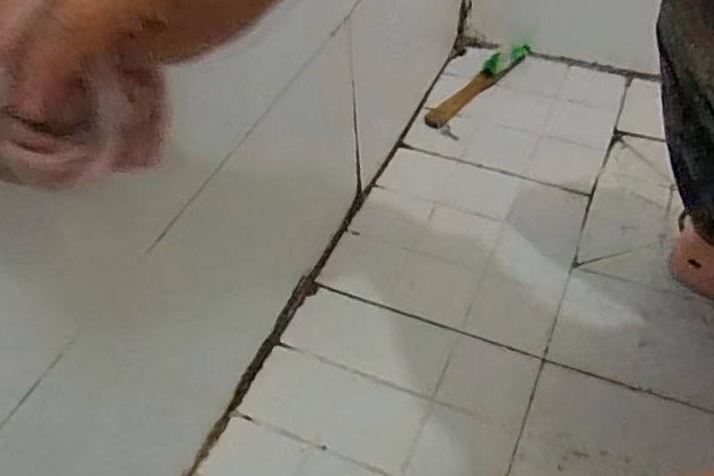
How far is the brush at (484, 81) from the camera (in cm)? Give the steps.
Edge pixels: (427, 125), (524, 43)
True span across the view ≈ 21.0 cm
Apparent span = √((524 − 427)² + (125 − 43)²) = 127 px
Focal length ≈ 580 px
Depth = focal length × true span / apparent span = 580 × 21.0 / 127 = 95.9 cm
